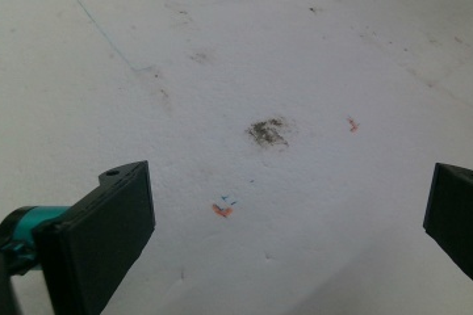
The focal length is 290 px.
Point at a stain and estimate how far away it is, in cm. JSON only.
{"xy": [264, 130], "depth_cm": 15.9}
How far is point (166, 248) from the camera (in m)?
0.114
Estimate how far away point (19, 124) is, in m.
0.135
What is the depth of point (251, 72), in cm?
18.7
